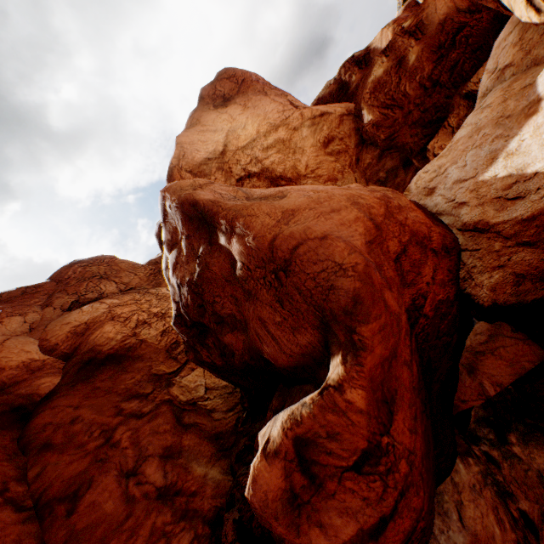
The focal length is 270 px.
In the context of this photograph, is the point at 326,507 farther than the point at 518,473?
No

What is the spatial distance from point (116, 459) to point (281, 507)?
349 inches

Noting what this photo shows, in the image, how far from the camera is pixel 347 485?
4.99 metres

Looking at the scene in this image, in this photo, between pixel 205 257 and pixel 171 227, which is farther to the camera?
pixel 171 227

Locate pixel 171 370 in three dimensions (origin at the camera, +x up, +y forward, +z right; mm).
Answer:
(-5172, 14328, -5306)

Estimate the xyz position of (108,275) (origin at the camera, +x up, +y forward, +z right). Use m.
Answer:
(-0.34, 23.84, -14.34)

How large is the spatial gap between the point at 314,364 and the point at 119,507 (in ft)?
31.8

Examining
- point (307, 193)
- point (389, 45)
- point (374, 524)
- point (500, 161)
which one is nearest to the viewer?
point (374, 524)

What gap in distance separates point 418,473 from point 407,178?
19198 mm

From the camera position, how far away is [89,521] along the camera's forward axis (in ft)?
31.0

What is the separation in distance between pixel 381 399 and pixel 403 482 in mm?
1680

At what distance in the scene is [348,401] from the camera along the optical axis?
183 inches

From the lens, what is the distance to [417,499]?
5.54 meters

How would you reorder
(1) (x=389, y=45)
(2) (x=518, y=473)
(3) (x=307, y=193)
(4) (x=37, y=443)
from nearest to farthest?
(3) (x=307, y=193), (2) (x=518, y=473), (4) (x=37, y=443), (1) (x=389, y=45)

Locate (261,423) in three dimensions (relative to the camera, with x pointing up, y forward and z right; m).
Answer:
(-7.06, 12.66, -0.49)

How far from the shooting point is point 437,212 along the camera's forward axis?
1033cm

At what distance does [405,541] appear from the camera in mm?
5539

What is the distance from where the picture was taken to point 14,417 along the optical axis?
11227 mm

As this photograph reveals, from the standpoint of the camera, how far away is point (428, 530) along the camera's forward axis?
6715mm

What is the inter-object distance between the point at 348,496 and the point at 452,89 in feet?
71.6

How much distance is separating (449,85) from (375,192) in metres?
15.3

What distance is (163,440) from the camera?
11.4m

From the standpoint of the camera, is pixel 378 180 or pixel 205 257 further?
pixel 378 180
